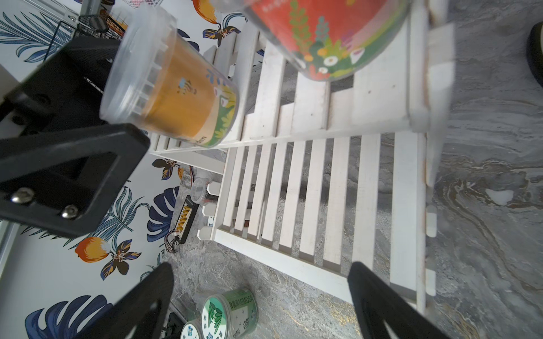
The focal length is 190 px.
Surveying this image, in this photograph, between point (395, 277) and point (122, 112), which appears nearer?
point (122, 112)

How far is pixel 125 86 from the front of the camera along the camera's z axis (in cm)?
9.4

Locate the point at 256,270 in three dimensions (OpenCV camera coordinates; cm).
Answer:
(-1.6, 22.2, 43.1)

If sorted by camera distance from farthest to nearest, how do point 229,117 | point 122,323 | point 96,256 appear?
point 96,256, point 229,117, point 122,323

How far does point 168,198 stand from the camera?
77.8 cm

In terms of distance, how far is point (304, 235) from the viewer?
23.8 cm

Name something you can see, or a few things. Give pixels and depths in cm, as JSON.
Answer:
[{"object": "red-labelled tub", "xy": [323, 35], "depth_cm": 6.8}]

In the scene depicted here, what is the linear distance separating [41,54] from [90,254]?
55.3 centimetres

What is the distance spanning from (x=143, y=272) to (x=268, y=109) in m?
0.848

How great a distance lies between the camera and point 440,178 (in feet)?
0.879

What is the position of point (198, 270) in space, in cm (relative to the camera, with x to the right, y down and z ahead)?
(-18.8, 28.6, 55.9)

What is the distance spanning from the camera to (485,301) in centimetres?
22.0

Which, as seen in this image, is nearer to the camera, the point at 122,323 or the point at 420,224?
the point at 122,323

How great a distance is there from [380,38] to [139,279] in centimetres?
91.4

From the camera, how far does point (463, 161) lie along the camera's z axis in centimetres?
25.6

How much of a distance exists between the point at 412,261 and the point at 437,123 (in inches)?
5.94

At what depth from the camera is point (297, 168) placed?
26.8 cm

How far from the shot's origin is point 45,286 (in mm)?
523
